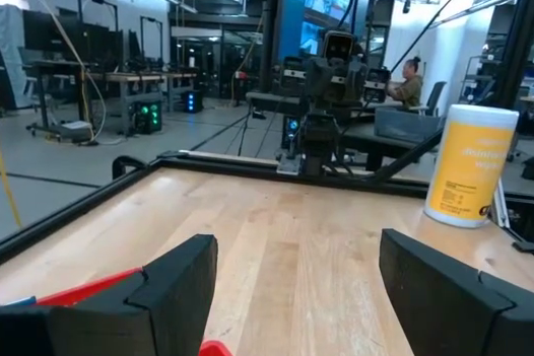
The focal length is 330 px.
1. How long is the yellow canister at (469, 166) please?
210 mm
